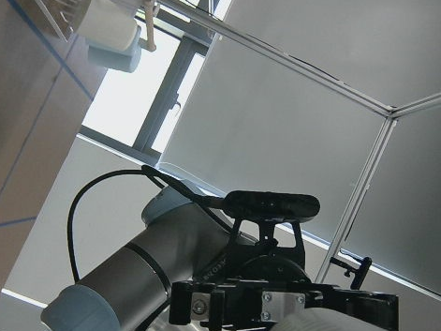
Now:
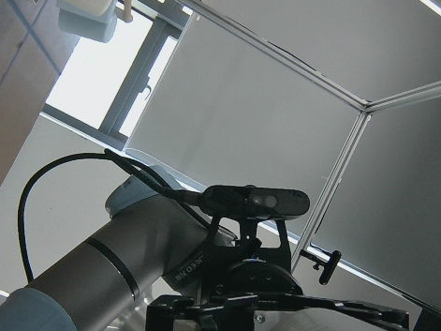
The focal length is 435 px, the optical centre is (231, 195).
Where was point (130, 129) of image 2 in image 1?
[163, 145]
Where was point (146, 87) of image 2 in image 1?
[176, 104]
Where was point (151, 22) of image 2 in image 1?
[178, 41]
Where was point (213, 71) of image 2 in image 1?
[240, 84]
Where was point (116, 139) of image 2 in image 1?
[149, 155]
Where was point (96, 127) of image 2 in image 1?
[130, 144]
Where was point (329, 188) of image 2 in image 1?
[357, 194]
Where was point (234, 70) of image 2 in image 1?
[260, 82]
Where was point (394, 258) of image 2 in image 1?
[432, 262]
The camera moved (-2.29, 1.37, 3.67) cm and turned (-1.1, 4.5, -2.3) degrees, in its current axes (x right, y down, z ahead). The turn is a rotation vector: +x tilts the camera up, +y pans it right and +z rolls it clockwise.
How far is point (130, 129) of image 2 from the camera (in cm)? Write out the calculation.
Same point in image 1: (163, 145)
Lens distortion: small
With the camera's turn undone = (163, 145) rotated by (1.1, -4.5, 2.3) degrees = (130, 132)
Disparity in y = 132 − 129 = 3 px, too small to triangulate
Depth ≈ 263.5 cm
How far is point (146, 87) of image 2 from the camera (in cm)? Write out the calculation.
Same point in image 1: (176, 104)
Lens distortion: small
With the camera's turn undone = (176, 104) rotated by (1.1, -4.5, 2.3) degrees = (145, 91)
Disparity in y = 91 − 87 = 4 px, too small to triangulate
Depth ≈ 264.3 cm
